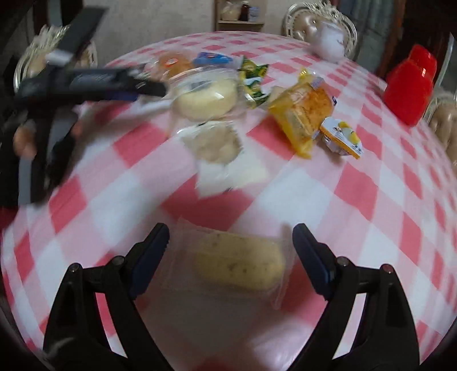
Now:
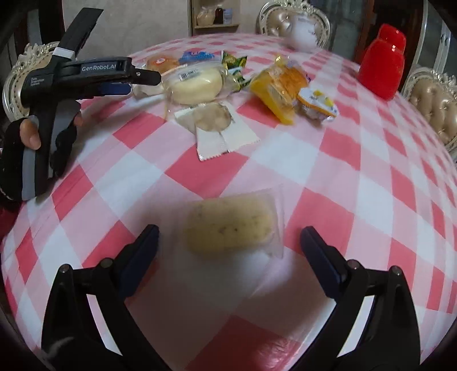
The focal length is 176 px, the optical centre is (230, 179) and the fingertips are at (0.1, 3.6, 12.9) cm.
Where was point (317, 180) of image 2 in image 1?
[324, 232]
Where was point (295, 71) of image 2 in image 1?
[320, 92]
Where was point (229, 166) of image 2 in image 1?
[231, 206]
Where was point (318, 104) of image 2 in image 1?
[341, 138]
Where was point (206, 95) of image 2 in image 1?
[217, 111]
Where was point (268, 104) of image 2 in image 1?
[285, 130]
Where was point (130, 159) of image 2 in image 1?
[127, 180]
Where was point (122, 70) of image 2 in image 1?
[119, 82]
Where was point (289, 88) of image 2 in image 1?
[312, 115]
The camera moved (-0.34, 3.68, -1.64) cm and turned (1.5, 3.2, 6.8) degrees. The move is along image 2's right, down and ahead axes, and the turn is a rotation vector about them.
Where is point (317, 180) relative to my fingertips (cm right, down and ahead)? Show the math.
In image 1: (324, 232)
Lens distortion: too large to triangulate
Estimated depth ≈ 14.2 cm
Right of the camera ≈ 7.8 cm
Down from the camera ≈ 0.1 cm
Offset = (right, down, depth) − fingertips = (7.8, 0.1, 14.2) − (0.1, 3.6, 12.9) = (7.7, -3.5, 1.3) cm
Between the fingers? no
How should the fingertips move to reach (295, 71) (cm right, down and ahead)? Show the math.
In image 1: (320, 92)
Lens distortion: too large to triangulate
Estimated depth ≈ 19.3 cm
Right of the camera ≈ 8.8 cm
Down from the camera ≈ -14.5 cm
Offset = (right, down, depth) − fingertips = (8.8, -14.5, 19.3) − (0.1, 3.6, 12.9) = (8.7, -18.1, 6.4) cm
Between the fingers? no
